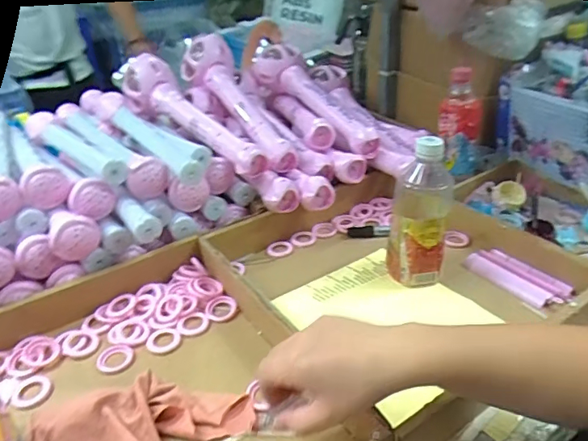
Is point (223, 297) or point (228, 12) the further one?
point (228, 12)

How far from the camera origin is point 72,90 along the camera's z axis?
154.0cm

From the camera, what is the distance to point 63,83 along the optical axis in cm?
151.1

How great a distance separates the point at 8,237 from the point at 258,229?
1.041ft

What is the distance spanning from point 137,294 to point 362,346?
34.6 cm

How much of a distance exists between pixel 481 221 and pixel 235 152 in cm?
35.9

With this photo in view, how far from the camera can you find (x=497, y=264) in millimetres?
634

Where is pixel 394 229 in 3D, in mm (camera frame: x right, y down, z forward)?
(126, 12, 598)

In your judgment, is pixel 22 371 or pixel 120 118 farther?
pixel 120 118

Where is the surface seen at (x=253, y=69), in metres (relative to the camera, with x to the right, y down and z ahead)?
(-0.076, -0.281, 0.893)

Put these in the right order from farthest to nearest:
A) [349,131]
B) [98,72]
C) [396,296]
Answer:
[98,72]
[349,131]
[396,296]

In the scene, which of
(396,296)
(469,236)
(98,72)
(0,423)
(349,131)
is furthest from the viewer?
(98,72)

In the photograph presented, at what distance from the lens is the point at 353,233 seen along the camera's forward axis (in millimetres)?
727

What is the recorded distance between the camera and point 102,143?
716mm

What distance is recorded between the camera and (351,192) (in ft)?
2.55

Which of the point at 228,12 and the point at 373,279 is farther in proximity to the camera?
the point at 228,12

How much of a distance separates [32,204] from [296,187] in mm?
336

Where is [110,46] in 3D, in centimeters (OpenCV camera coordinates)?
(-83.8, -79.4, 218.5)

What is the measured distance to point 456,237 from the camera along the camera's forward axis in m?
0.70

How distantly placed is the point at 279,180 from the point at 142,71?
1.012 feet

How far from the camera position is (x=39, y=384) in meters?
0.50

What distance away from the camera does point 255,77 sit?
0.91m

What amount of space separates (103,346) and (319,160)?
40.9 cm
